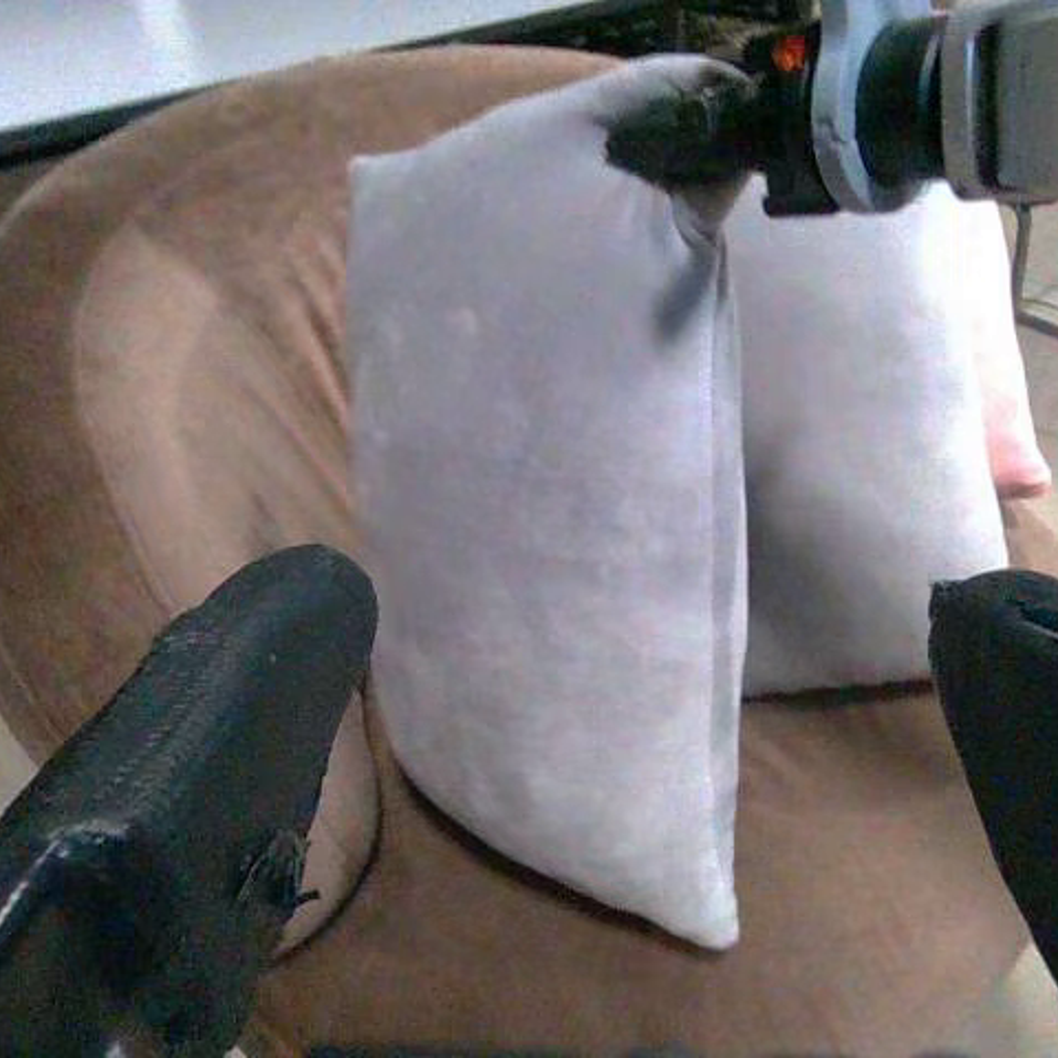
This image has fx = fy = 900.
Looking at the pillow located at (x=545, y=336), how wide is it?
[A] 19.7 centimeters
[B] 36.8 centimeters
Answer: [A]
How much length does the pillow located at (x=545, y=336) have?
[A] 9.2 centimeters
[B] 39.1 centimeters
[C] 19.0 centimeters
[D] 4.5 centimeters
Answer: [B]
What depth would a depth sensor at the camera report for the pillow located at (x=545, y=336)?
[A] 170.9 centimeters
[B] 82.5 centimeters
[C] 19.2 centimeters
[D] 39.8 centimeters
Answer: [D]
